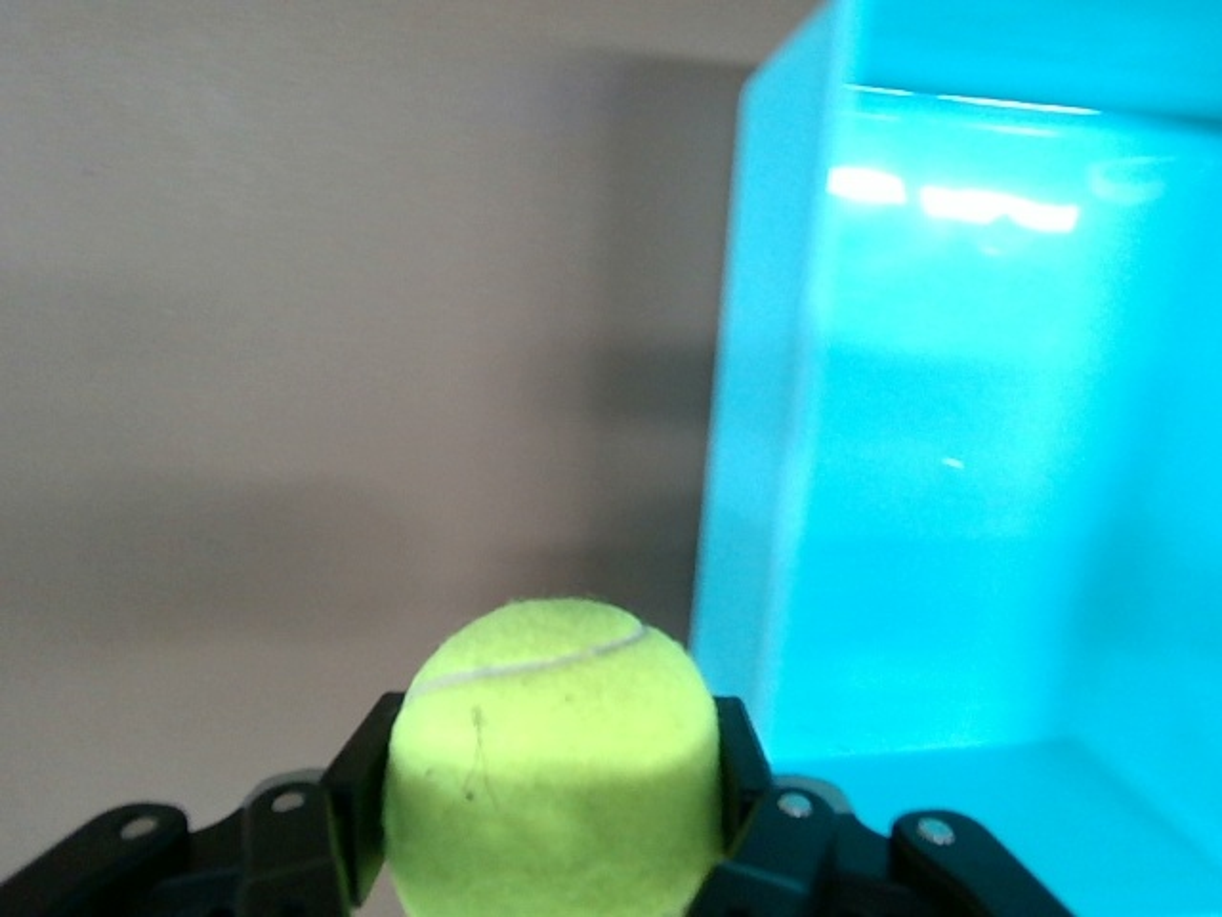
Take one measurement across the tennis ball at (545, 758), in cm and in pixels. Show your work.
Physical span ≈ 5.8 cm
Opposite edges: (390, 758), (716, 758)
Span in pixels = 716 - 390 = 326 px
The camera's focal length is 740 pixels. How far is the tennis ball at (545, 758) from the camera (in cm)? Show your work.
Distance from the camera = focal length × physical span / span in pixels = 740 × 5.8 / 326 = 13.2 cm
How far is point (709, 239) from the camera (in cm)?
26.7
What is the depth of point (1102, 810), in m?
0.339
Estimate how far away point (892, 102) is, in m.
0.266
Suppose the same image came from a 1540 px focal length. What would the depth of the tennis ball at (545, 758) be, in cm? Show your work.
Distance from the camera = focal length × physical span / span in pixels = 1540 × 5.8 / 326 = 27.4 cm
